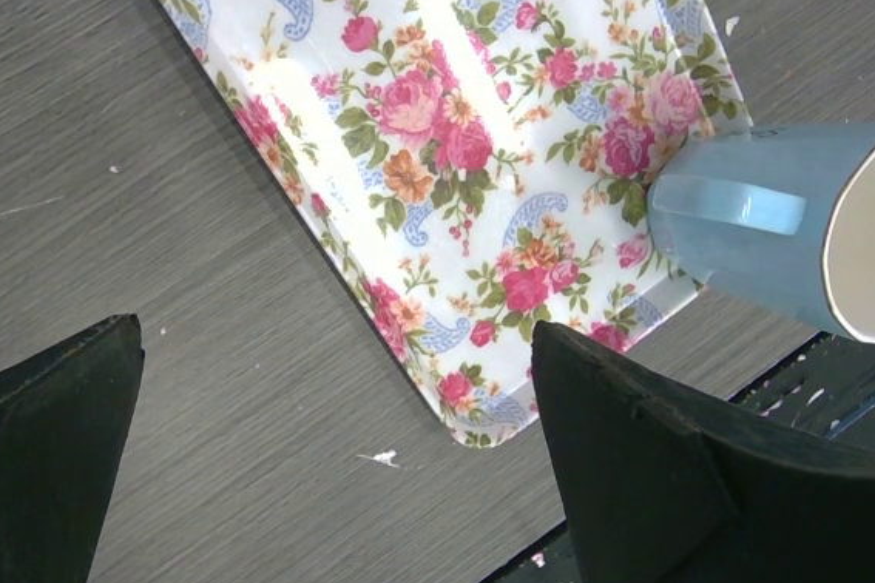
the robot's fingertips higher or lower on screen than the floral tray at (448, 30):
lower
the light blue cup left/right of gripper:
right
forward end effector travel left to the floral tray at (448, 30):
18 cm
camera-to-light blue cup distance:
23 cm
